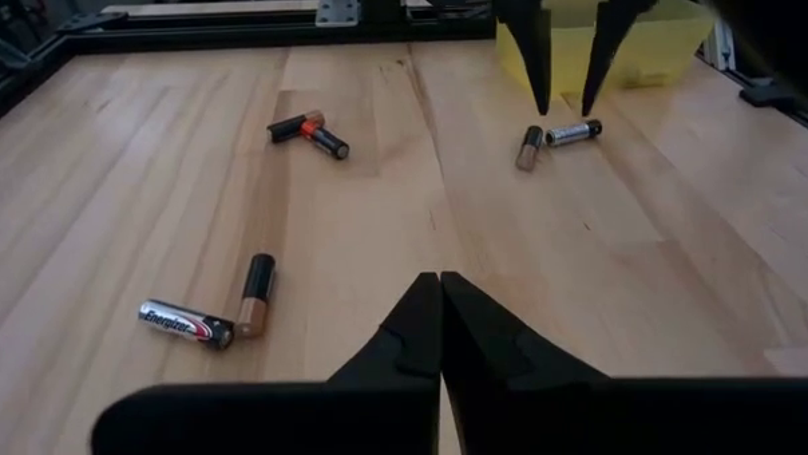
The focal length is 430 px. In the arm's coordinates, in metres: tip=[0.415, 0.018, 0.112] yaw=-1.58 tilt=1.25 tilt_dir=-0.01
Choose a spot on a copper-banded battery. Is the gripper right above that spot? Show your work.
Copper-banded battery: at (260, 275)
Where the gripper would land: below the image
Gap right in the image ≈ -0.093 m
Gap up in the image ≈ 0.100 m
Image right, in the arm's axes = (cos(yaw), sin(yaw)) = (cos(-1.58), sin(-1.58)) = (-0.009, -1.000)
Image up, in the arm's axes = (-sin(yaw), cos(yaw)) = (1.000, -0.009)
Move = gap right · image right + gap up · image up = -0.093 · (-0.009, -1.000) + 0.100 · (1.000, -0.009) = (0.101, 0.092) m
Target = tip + move = (0.415, 0.018) + (0.101, 0.092) = (0.516, 0.110) m
Length of the move = √(0.101² + 0.092²) = 0.137 m
Lined up (within 0.02 m)? 0.137 ≥ 0.02, so no
